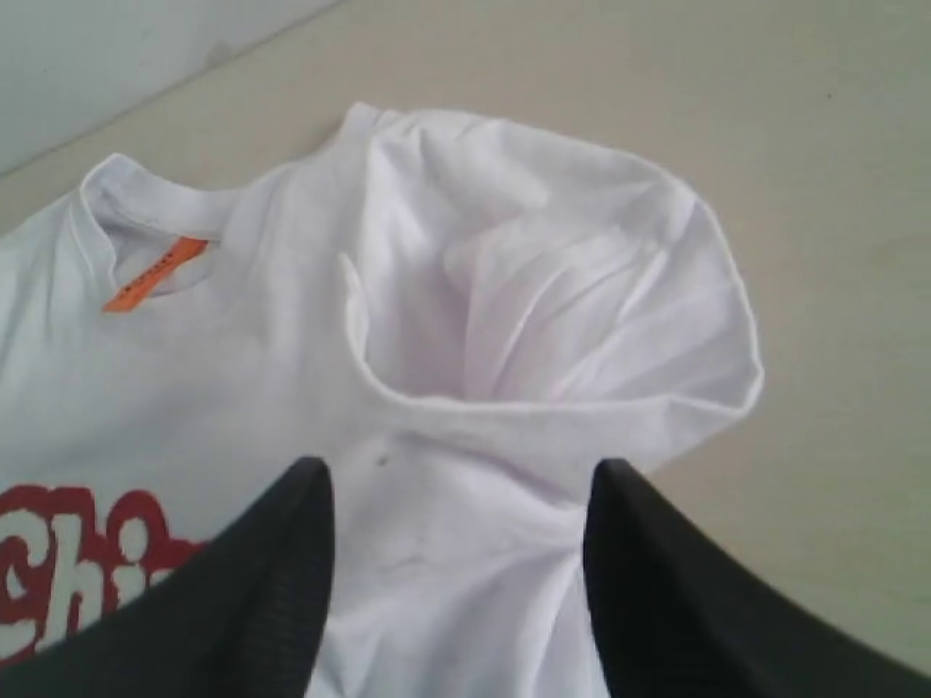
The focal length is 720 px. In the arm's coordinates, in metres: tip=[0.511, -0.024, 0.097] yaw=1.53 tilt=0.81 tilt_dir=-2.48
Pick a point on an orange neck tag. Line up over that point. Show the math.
Orange neck tag: at (153, 274)
Going straight down, the gripper lands at: (653, 503)
Offset right in the image ~ -0.220 m
Offset up in the image ~ 0.096 m
Image right, in the arm's axes = (cos(yaw), sin(yaw)) = (cos(1.53), sin(1.53)) = (0.041, 0.999)
Image up, in the arm's axes = (-sin(yaw), cos(yaw)) = (-0.999, 0.041)
Move = offset right * image right + offset up * image up = -0.220 * (0.041, 0.999) + 0.096 * (-0.999, 0.041) = (-0.105, -0.216) m
Goal = tip + move = (0.511, -0.024) + (-0.105, -0.216) = (0.406, -0.240) m
Distance to move = sqrt((-0.105)**2 + (-0.216)**2) = 0.240 m
Lined up to begin with (within 0.02 m)? 0.240 >= 0.02, so no
